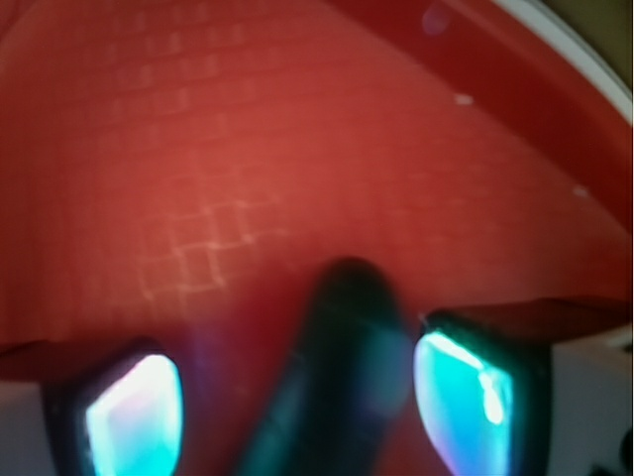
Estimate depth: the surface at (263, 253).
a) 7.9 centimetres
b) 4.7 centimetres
a
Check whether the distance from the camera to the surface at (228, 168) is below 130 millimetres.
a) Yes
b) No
a
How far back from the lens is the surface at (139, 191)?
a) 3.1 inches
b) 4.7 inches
a
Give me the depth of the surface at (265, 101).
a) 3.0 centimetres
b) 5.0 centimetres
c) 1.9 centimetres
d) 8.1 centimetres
d
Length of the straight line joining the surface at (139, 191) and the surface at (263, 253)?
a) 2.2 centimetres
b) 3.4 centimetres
b
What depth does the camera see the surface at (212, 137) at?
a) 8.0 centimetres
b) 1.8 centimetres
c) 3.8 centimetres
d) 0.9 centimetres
a
